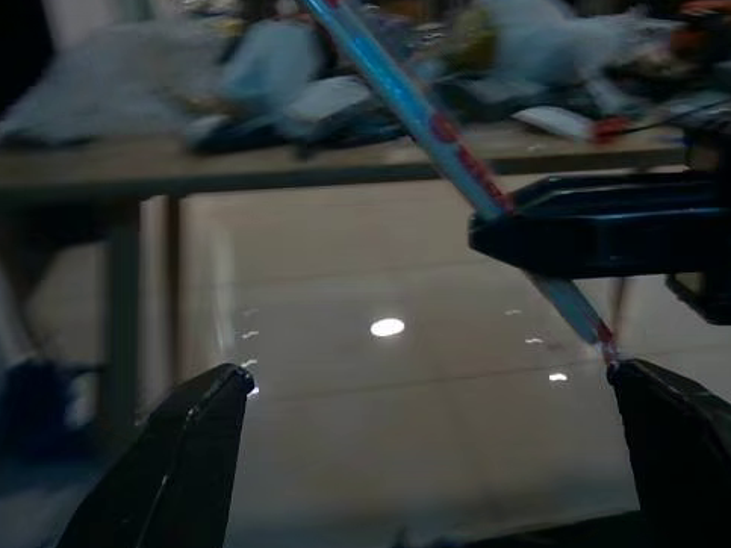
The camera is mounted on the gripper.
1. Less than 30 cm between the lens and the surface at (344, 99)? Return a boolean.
False
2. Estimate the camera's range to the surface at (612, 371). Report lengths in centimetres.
11.8 cm
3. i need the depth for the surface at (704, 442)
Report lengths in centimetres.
7.7 cm
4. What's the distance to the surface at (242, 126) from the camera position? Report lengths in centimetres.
63.0 cm
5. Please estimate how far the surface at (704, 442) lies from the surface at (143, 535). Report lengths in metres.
0.068 m
